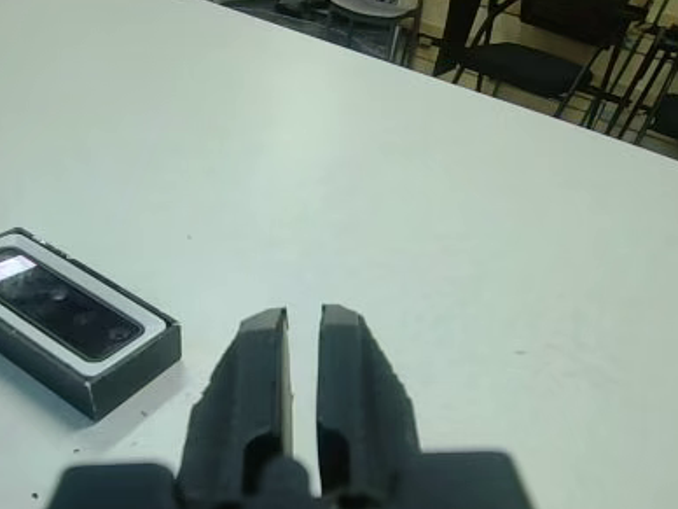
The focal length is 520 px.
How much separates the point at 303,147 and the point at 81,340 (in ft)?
0.925

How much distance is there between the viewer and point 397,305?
29.2 cm

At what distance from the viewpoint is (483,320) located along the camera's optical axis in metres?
0.295

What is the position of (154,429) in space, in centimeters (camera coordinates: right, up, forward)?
(-7.4, -6.9, 19.5)

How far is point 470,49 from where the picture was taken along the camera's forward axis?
7.545 ft

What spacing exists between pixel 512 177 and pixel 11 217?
0.380m

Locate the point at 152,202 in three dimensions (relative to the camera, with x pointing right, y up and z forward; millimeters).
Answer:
(-120, 34, 336)

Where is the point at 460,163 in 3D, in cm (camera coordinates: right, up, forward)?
(10.3, 7.6, 47.2)

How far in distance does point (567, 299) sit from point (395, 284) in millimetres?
107

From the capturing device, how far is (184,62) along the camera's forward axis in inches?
22.29

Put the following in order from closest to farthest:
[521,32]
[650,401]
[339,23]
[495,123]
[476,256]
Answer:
[650,401], [476,256], [495,123], [521,32], [339,23]

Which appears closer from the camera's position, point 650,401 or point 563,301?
point 650,401

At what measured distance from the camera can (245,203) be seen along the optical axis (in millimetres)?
354

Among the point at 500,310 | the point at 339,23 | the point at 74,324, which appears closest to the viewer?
the point at 74,324

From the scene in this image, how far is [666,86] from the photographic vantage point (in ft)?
7.298

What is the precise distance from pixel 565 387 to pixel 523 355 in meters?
0.025

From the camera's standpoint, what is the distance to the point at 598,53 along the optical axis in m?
2.338

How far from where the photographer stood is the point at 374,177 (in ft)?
1.387

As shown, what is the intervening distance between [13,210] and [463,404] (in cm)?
27.5

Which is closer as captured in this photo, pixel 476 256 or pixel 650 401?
pixel 650 401

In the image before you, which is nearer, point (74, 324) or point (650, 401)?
point (74, 324)

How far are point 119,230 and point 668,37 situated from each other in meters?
2.484

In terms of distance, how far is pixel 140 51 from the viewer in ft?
1.872
